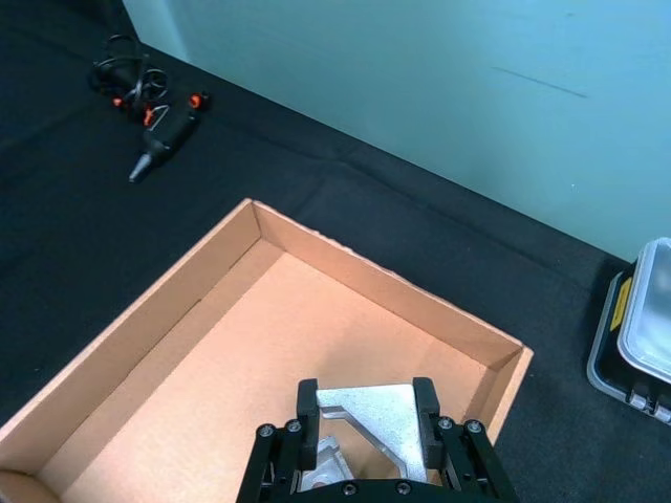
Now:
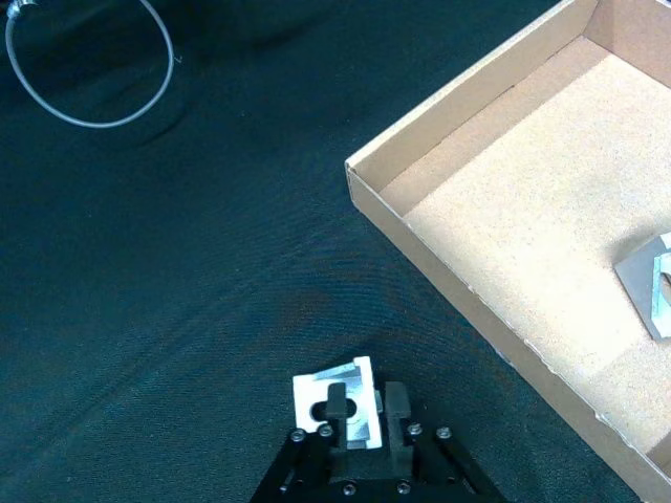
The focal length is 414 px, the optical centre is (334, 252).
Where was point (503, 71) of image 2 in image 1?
[171, 300]
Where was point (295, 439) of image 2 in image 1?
on the gripper
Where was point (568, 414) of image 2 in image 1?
out of view
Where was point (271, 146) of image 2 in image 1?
out of view
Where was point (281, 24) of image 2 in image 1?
out of view
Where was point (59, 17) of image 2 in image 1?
out of view
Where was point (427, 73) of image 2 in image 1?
[123, 299]
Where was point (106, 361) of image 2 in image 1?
out of view
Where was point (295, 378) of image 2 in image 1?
out of view
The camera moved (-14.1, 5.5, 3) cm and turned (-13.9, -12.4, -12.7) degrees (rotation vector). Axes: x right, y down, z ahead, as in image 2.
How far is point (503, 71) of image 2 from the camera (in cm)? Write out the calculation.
In image 1: (171, 300)
Lens distortion: small
With the camera's turn undone = (171, 300) rotated by (13.9, 12.4, 12.7) degrees = (271, 174)
Shift in x = 271 - 503 = -232 px
Pixels from centre = 271 - 334 = -63 px
Depth = (focal length * move right - pixels from centre * move ahead) / shift = (414 * (-14.1) - (-63) * 3) / (-232) = (-5837.4 - (-189)) / (-232) = -5648.4 / (-232) = 24.3 cm
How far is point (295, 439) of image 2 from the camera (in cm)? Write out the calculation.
In image 1: it moves with the camera, so can't triangulate
Depth ~ 13.4 cm
